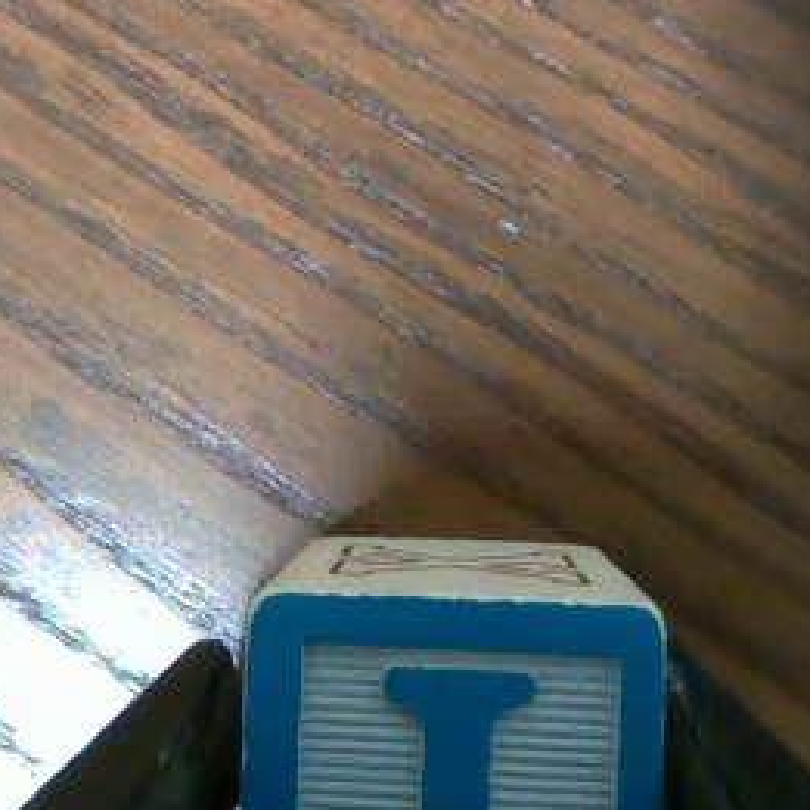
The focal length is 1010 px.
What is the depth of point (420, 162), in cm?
10.3
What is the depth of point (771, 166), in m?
0.10
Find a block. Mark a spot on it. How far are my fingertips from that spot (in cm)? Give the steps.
Where the fingertips would meet: at (416, 725), depth ≈ 9.5 cm
Block: at (460, 665), depth ≈ 7.4 cm
Forward = object depth − fingertip depth = 7.4 − 9.5 = -2.1 cm
Right of the fingertips ≈ 0.3 cm
Down from the fingertips ≈ -1.2 cm
Straight-line distance = √(forward² + right² + down²) = √((-2.1)² + 0.3² + (-1.2)²) = 2.4 cm
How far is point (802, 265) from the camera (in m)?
0.10
